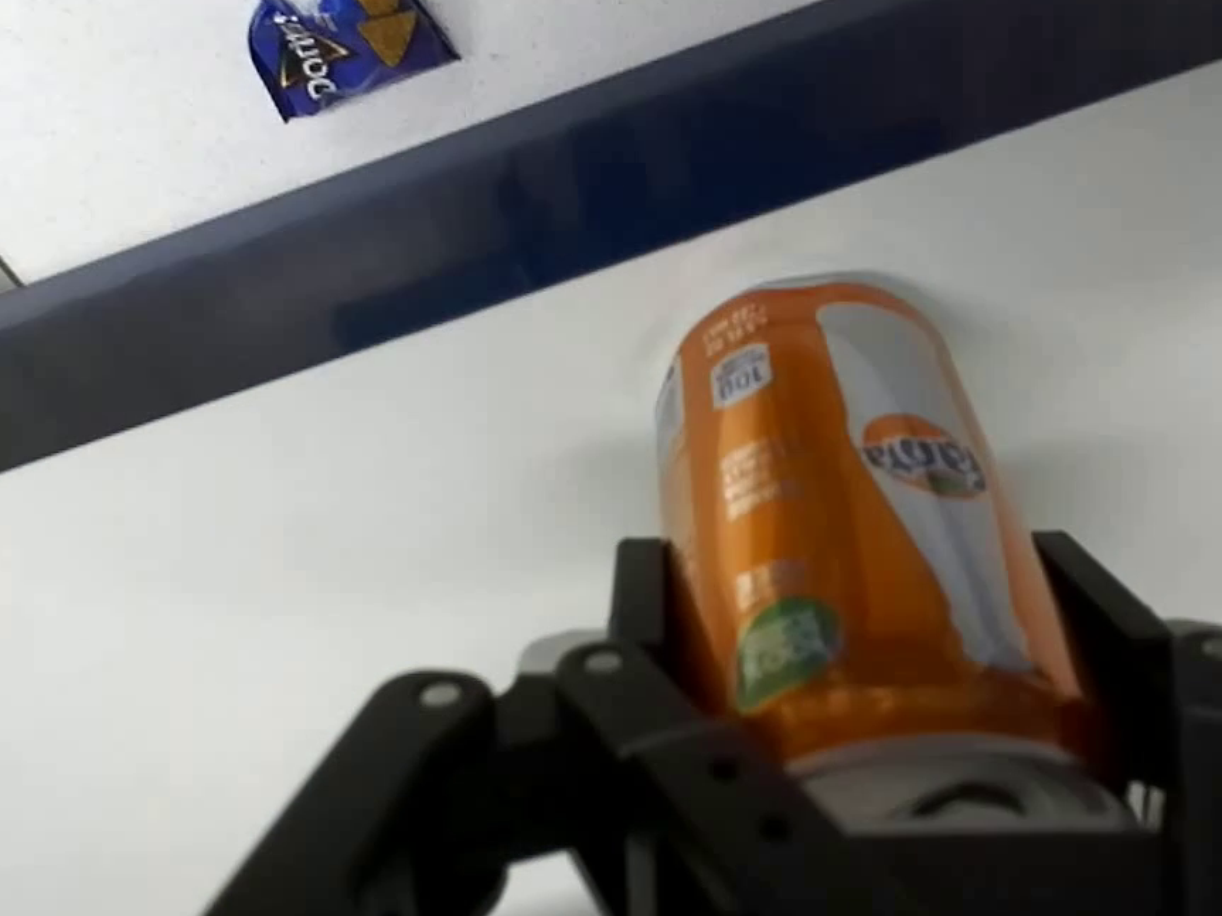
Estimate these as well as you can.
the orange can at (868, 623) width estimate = 48 millimeters.
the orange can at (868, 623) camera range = 125 millimeters.
